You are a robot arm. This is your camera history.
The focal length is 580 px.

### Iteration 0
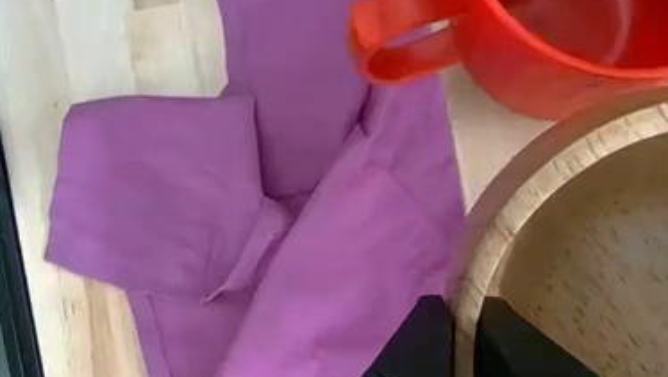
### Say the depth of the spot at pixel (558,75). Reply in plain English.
Somewhere near 14.4 centimetres.

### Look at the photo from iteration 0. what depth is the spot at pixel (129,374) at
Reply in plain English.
Depth: 39.3 centimetres.

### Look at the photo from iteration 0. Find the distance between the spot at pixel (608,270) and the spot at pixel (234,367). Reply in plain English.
Just about 29.1 centimetres.


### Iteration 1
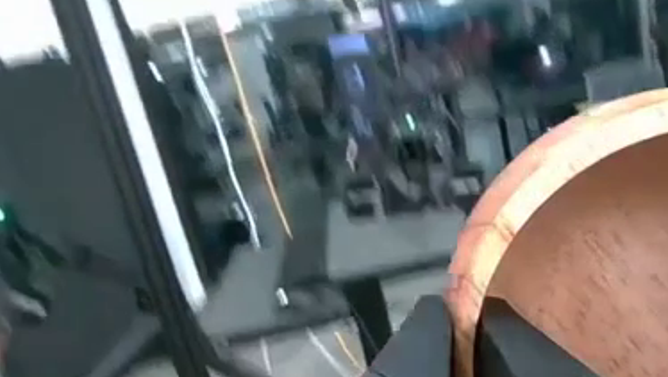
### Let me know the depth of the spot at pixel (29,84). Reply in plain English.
Roughly 308.5 centimetres.

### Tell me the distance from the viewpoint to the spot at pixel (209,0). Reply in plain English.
The spot at pixel (209,0) sits about 349.5 centimetres away.

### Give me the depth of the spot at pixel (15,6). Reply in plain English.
315.3 centimetres, roughly.


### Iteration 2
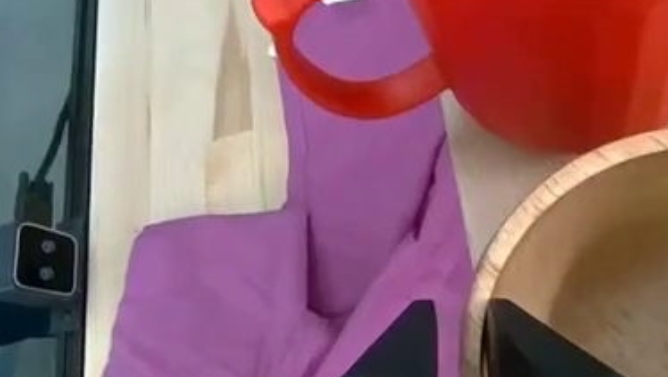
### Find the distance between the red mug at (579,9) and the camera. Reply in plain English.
Roughly 9.5 centimetres from the viewpoint.

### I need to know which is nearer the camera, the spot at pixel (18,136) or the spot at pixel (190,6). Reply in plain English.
Going with the spot at pixel (190,6).

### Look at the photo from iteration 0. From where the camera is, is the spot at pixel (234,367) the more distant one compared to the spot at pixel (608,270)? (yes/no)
yes

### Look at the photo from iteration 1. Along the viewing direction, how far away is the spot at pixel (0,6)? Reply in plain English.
I'd estimate 311.0 centimetres.

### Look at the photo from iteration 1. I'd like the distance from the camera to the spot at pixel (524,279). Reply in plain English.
I'd estimate 11.8 centimetres.

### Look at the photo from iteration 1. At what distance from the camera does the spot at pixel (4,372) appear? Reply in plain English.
I'd estimate 297.0 centimetres.

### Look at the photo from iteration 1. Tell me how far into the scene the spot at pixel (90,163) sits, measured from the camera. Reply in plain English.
It's about 326.1 centimetres away.

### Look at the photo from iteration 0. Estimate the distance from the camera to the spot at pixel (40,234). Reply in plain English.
Around 40.5 centimetres.

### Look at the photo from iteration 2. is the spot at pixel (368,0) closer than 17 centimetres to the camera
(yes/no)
no

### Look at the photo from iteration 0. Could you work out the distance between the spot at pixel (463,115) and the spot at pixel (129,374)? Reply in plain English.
approx 29.1 centimetres

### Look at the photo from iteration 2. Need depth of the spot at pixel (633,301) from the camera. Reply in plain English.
13.7 centimetres.

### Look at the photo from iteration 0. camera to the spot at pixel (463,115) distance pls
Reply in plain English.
I'd say 22.7 centimetres.

